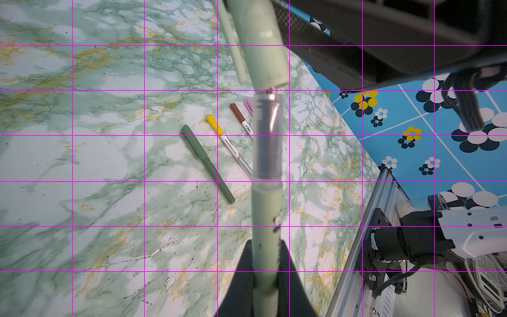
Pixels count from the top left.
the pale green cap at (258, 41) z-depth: 6 centimeters
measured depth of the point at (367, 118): 64 centimeters
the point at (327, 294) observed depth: 30 centimeters
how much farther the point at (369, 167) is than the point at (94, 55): 32 centimeters
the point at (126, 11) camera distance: 33 centimeters
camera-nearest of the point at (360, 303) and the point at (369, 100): The point at (360, 303)
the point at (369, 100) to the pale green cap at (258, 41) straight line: 68 centimeters
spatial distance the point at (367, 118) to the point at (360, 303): 52 centimeters
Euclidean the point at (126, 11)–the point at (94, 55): 12 centimeters
